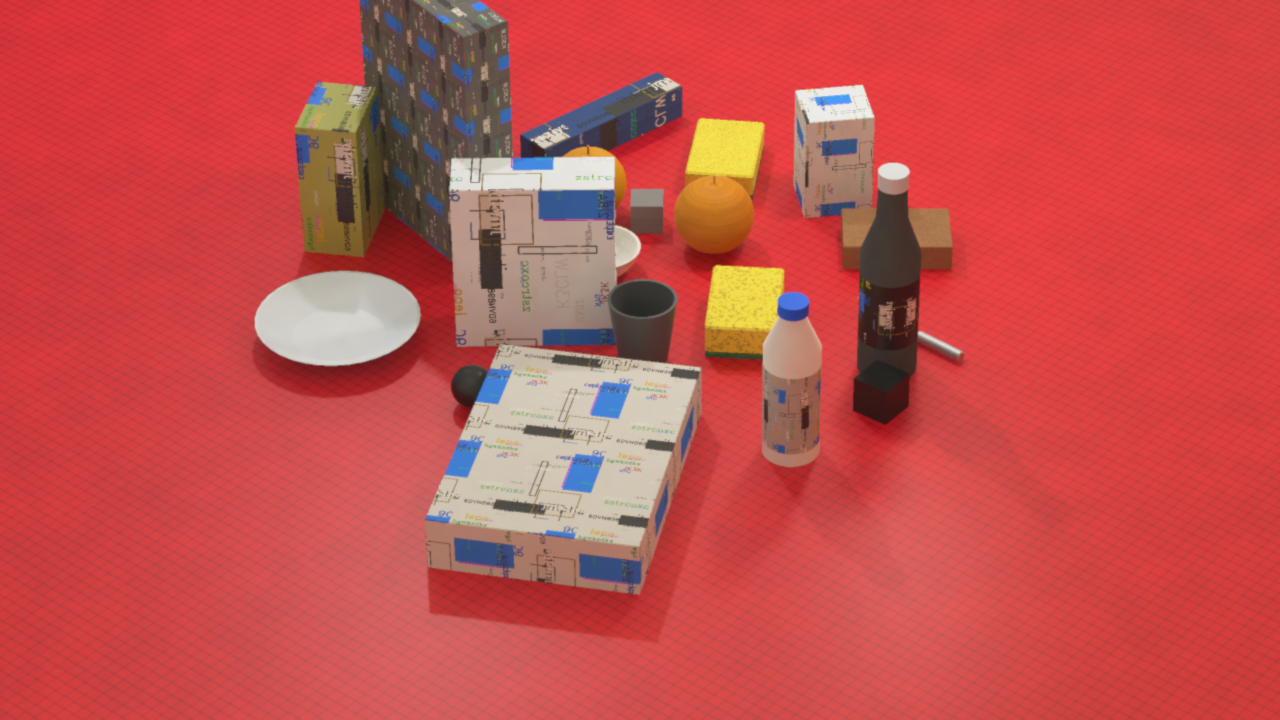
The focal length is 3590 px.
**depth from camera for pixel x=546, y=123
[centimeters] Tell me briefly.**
From the lens, pixel x=546, y=123 is about 390 cm away.

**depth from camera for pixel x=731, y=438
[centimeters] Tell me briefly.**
Pixel x=731, y=438 has a depth from the camera of 350 cm.

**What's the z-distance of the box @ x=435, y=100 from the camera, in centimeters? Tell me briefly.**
The depth at the box @ x=435, y=100 is 366 cm.

